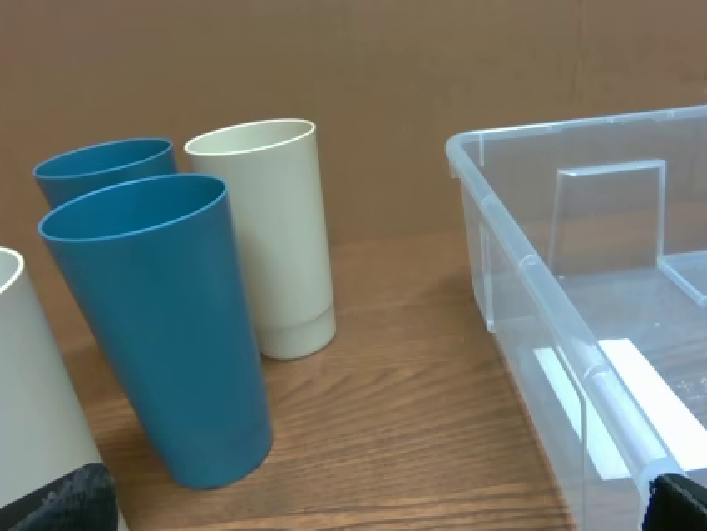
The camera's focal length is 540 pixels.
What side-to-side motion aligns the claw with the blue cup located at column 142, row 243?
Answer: 10.5 cm left.
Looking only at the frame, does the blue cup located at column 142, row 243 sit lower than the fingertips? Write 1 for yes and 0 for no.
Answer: 0.
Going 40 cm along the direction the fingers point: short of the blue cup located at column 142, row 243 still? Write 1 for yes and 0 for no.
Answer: 0
